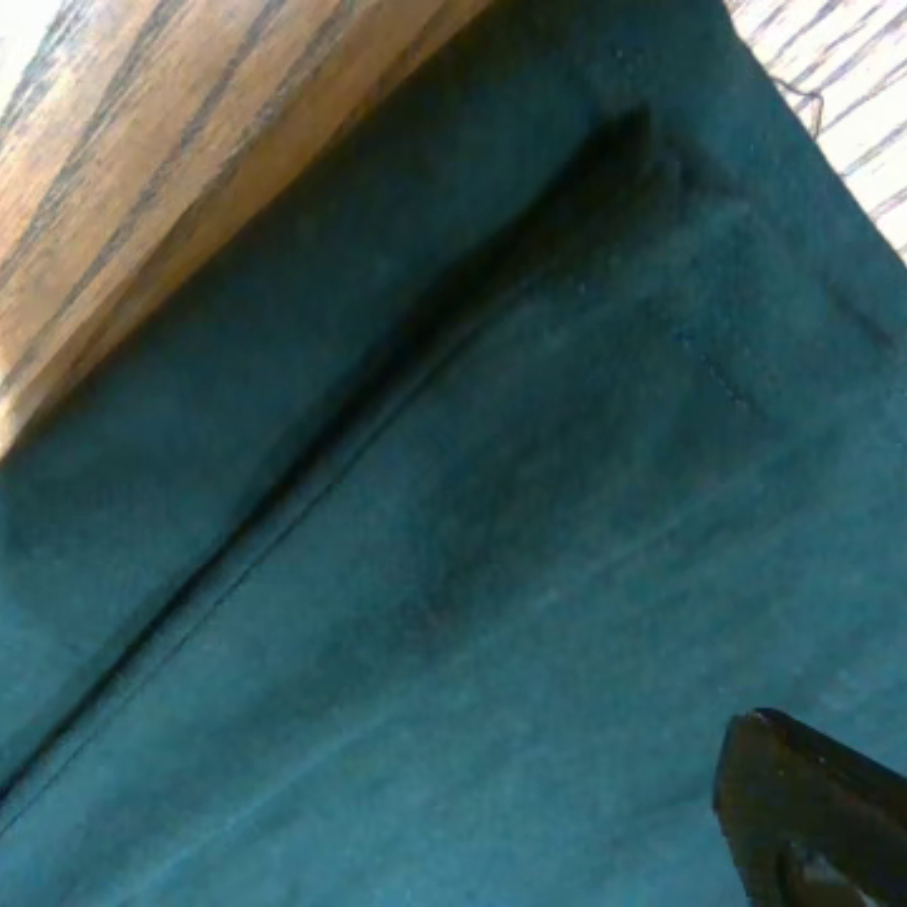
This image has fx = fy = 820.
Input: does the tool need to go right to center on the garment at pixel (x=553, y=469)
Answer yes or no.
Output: Yes.
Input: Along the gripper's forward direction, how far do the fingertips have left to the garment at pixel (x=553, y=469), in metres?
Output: About 0.069 metres along the axis.
